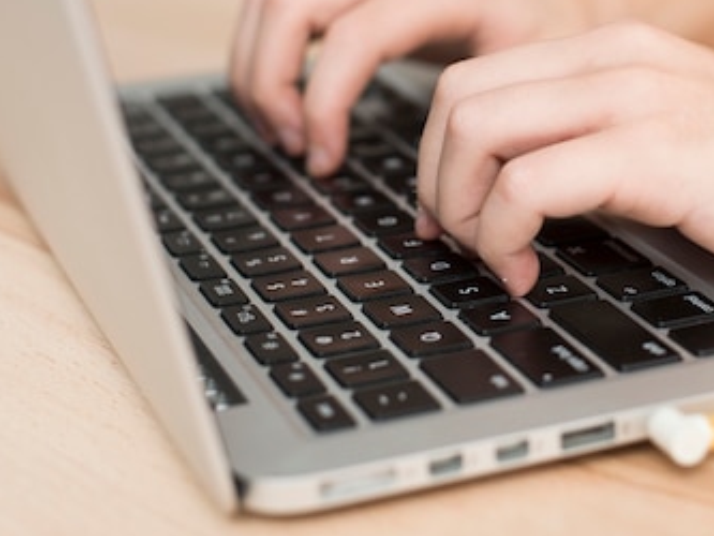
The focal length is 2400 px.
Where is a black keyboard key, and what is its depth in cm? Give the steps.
Location: (614, 335)
Edges: (558, 307), (676, 361)
Apparent size = sqrt((676 - 558)^2 + (361 - 307)^2) = 130 px
Actual size: about 3.0 cm
Distance = focal length * actual size / apparent size = 2400 * 3.0 / 130 = 55.4 cm
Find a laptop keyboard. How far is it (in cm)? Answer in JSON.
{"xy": [389, 277], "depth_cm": 60.1}
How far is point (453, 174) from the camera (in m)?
0.596
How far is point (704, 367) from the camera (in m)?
0.544
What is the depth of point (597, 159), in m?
0.574
